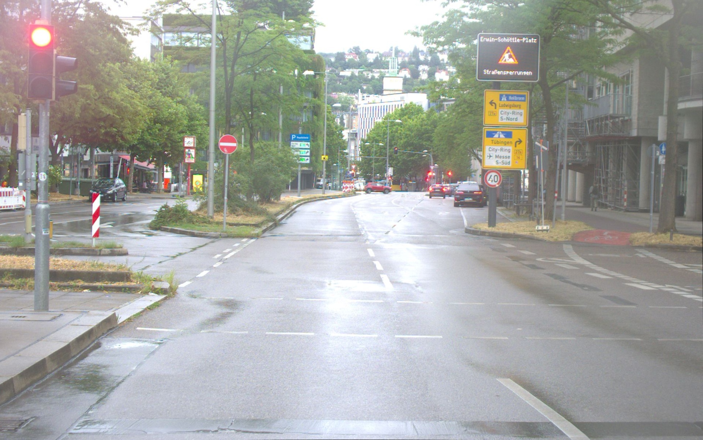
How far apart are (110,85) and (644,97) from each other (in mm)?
30314

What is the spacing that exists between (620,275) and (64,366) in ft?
53.5

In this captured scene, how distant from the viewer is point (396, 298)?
18409 mm

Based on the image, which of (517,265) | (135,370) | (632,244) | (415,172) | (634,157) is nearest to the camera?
(135,370)

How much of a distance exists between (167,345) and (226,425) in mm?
3853

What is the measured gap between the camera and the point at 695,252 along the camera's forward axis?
3291 cm

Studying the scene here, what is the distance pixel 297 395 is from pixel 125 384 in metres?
1.47

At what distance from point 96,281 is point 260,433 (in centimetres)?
1027

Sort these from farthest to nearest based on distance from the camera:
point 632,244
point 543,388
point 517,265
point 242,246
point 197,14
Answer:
point 197,14 → point 632,244 → point 242,246 → point 517,265 → point 543,388

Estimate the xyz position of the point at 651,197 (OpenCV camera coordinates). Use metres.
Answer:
(16.30, -0.95, 67.63)

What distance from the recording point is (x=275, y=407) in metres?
9.04

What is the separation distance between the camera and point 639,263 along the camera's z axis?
28.8 metres

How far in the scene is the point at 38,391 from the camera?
9.74 meters

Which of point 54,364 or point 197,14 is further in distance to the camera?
point 197,14

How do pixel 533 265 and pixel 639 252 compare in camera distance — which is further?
pixel 639 252

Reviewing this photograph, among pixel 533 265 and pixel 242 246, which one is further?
pixel 242 246

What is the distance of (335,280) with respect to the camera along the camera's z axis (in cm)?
2138

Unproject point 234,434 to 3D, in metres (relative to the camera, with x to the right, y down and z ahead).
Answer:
(-0.73, 1.38, 8.00)

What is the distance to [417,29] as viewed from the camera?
4791 cm

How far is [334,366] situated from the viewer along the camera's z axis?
11412mm

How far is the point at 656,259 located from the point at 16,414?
2346 cm

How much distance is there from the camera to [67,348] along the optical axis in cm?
1097

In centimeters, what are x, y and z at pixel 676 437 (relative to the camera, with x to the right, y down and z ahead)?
(208, 140, 798)
